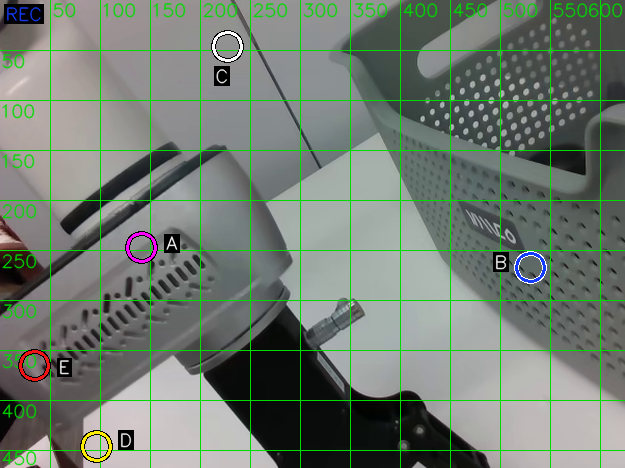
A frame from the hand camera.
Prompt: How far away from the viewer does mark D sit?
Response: I'd say 54.1 centimeters.

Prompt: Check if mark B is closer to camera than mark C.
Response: Yes

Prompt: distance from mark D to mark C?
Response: Just about 47.9 centimeters.

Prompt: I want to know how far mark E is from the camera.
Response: Roughly 22.7 centimeters from the viewpoint.

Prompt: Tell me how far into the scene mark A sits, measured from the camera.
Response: Its depth is about 21.9 centimeters.

